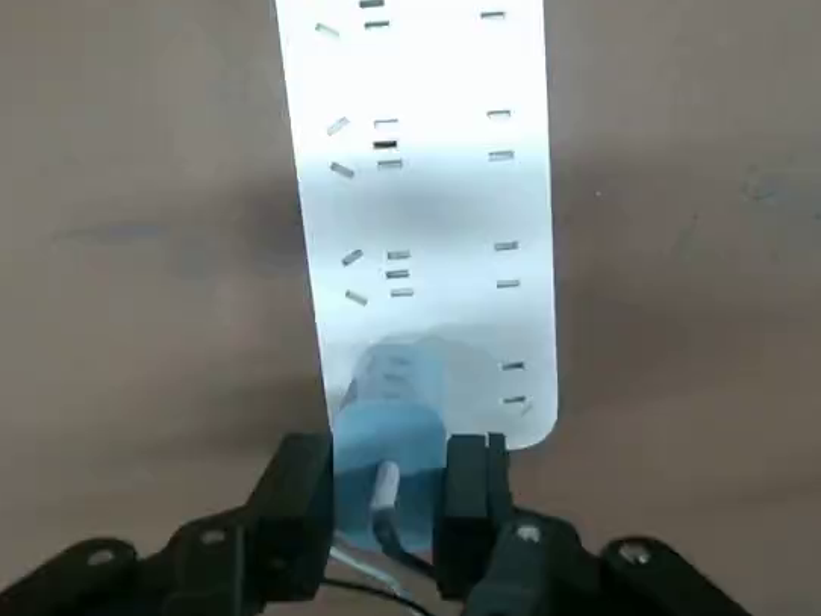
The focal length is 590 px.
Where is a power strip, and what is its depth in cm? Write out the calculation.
Position in the image: (417, 109)
Edges: (299, 183), (549, 173)
Apparent size = sqrt((549 - 299)^2 + (183 - 173)^2) = 250 px
Real size: about 7.9 cm
Distance from the camera = focal length * real size / apparent size = 590 * 7.9 / 250 = 18.6 cm
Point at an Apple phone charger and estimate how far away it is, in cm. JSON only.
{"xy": [390, 433], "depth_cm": 13.0}
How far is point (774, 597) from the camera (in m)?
0.254
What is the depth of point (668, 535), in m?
0.244
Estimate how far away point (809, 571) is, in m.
0.251
